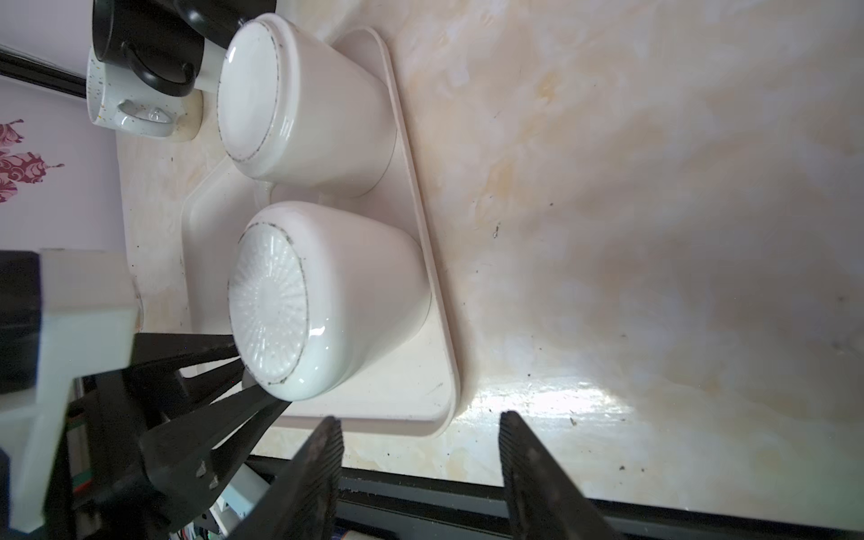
### What side-to-side motion aligns the claw with the white mug at <304, 109> in mm? Tell me briefly.
About 56 mm to the left, I think.

### Need the vertical delta between the gripper's pointing axis and the white mug at <304, 109> in tool coordinates. Use mm. Answer in a sentence.
The white mug at <304, 109> is 81 mm up.

### How far should you strafe to line up with the tray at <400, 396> in mm? Tell me briefly.
About 11 mm to the left, I think.

### Tell me whether the jaws would still fall short of the tray once pushed 100 mm along their axis.
No

### What's the distance to the white mug at <304, 109> from the camera position in mm? Tell me briefly.
Somewhere near 153 mm.

